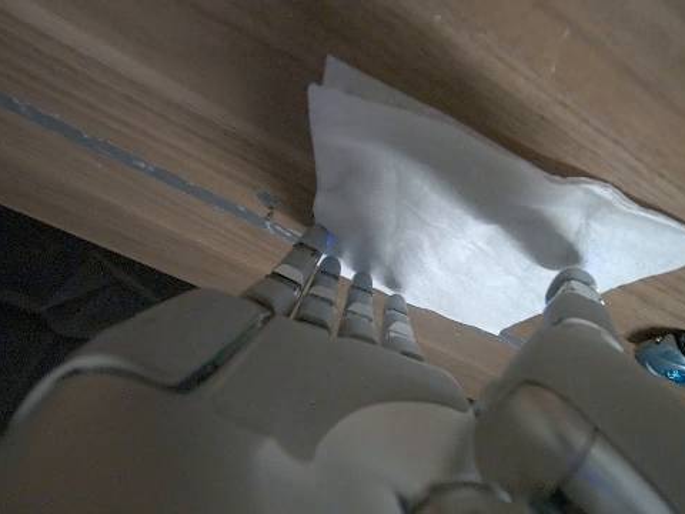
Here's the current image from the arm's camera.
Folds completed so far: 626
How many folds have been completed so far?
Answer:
So far, 626 folds have been completed.
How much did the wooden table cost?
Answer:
Can't tell from the photo
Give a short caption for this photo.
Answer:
Robot hand touching a white napkin on a wooden table
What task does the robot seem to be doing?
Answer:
Handling or folding a napkin
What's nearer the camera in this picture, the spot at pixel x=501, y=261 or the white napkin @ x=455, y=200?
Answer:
In this photo, of the spot at pixel x=501, y=261 and the white napkin @ x=455, y=200, the one closer to the camera is the white napkin @ x=455, y=200.
